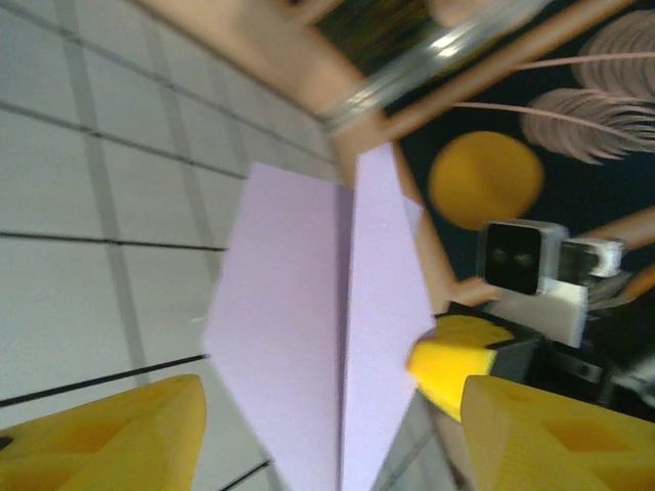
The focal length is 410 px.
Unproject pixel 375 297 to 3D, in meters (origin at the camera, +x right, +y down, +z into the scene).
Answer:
(0.022, 0.022, 0.182)

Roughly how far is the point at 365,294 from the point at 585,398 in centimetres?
13.8

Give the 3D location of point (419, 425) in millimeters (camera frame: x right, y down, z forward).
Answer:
(146, 277, 629)

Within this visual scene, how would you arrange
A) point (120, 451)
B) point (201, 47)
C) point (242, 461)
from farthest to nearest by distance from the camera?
point (201, 47)
point (242, 461)
point (120, 451)

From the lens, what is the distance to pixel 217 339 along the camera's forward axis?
8.24 inches

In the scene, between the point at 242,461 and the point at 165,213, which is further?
the point at 165,213

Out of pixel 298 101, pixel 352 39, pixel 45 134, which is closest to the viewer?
pixel 45 134

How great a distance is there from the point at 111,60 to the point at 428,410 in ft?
2.172

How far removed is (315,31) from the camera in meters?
0.630

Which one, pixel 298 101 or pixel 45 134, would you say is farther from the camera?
pixel 298 101

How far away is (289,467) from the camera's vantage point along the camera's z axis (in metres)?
0.205

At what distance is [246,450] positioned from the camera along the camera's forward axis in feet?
1.092

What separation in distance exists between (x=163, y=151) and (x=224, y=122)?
0.452ft

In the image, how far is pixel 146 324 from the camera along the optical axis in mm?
304

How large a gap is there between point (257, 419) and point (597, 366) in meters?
0.179

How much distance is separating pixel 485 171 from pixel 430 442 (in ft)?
1.539

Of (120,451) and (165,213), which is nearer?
(120,451)

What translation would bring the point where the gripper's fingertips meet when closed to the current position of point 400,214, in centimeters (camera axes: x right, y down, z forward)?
(3.1, -4.9, 8.1)

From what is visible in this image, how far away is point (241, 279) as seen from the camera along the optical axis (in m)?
0.207

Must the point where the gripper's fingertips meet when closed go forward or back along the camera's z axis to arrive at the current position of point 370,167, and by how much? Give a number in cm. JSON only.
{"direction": "forward", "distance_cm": 7.1}

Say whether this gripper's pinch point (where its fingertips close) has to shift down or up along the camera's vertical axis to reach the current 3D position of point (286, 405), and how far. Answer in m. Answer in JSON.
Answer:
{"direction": "down", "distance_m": 0.045}

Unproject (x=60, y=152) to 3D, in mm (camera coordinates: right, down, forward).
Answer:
(-199, -71, 302)

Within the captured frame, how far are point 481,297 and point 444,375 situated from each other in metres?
0.560

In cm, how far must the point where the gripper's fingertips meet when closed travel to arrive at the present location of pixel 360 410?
10.9

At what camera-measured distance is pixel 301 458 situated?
8.01 inches

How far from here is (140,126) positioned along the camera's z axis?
1.264 feet

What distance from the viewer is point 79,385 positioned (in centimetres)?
24.8
